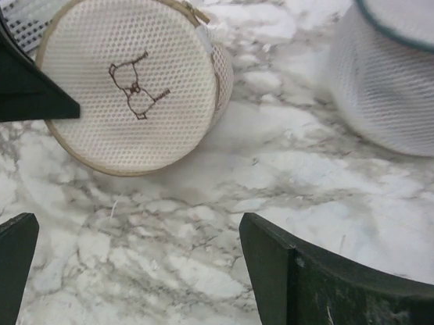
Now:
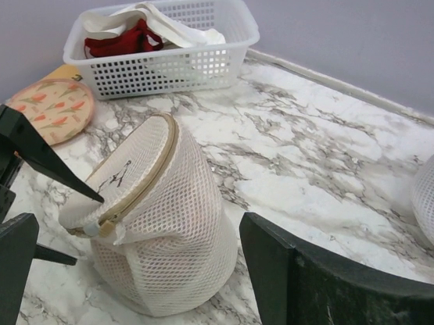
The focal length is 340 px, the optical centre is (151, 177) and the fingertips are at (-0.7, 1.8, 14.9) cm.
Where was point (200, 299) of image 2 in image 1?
[130, 287]
